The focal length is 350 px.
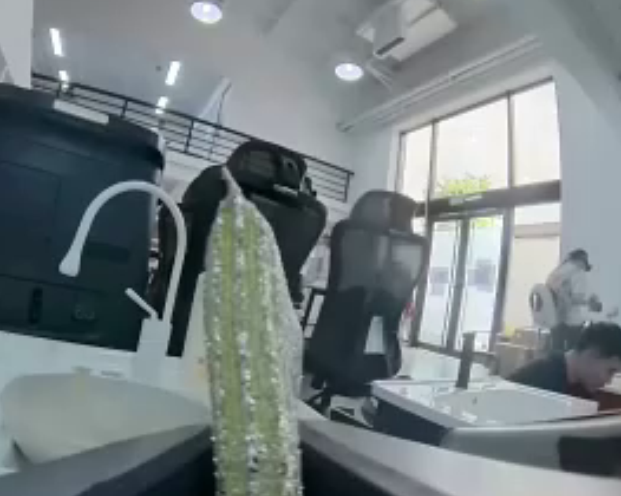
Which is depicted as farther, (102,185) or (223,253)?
(102,185)

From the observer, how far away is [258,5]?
5.536 m

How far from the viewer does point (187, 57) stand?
546.0cm

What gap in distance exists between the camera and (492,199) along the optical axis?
5.637m

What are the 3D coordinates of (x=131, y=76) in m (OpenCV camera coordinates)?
(-2.902, -2.896, 5.112)

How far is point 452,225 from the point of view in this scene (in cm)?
619.5

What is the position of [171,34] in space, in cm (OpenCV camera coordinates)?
(-226.6, -368.2, 523.2)

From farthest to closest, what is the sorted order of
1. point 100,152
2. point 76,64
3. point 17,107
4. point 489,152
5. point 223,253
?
point 489,152, point 76,64, point 100,152, point 17,107, point 223,253

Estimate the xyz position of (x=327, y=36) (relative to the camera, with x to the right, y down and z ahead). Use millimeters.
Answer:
(395, -3956, 6170)

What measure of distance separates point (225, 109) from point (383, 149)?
128.06 inches

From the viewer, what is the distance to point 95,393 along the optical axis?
50.4 cm

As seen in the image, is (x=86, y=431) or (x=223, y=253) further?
(x=86, y=431)

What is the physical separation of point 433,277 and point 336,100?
4001 millimetres

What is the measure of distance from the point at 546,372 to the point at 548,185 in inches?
177.37

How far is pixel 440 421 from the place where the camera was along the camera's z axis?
775mm

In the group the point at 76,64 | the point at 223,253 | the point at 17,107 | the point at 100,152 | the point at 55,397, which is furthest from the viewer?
the point at 76,64

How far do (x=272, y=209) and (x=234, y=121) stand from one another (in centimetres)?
547.5

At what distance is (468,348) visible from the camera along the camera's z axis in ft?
3.705

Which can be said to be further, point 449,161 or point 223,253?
point 449,161

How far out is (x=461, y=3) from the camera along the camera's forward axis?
494.2cm

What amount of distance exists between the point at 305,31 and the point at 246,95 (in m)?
1.663

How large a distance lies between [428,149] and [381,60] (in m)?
1.947

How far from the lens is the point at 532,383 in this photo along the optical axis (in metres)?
1.409
